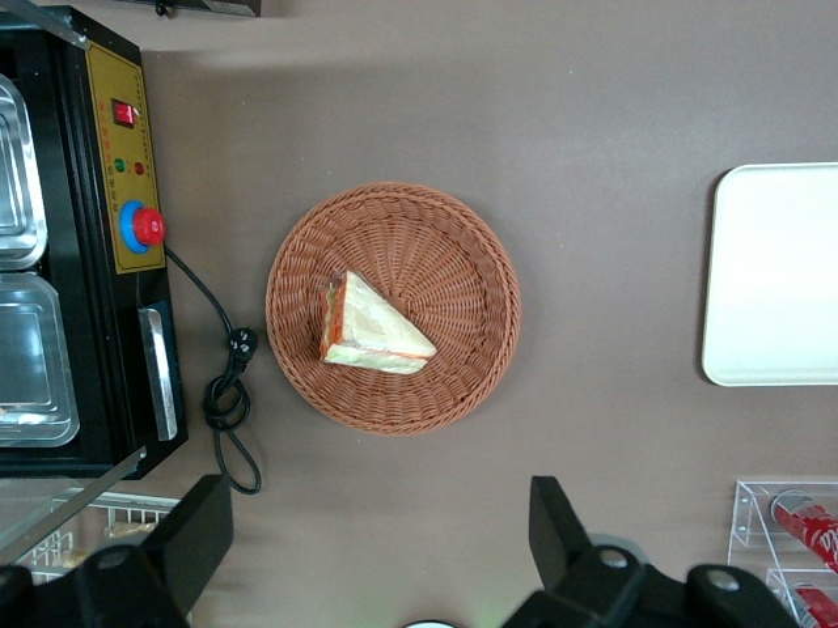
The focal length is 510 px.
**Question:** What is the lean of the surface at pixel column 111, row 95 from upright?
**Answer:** 1 degree

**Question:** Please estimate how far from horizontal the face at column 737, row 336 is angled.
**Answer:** 1 degree

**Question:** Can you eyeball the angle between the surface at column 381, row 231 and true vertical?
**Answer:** 89 degrees

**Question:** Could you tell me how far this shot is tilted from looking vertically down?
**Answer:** 10 degrees

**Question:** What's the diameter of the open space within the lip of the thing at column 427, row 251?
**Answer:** 27.3 centimetres

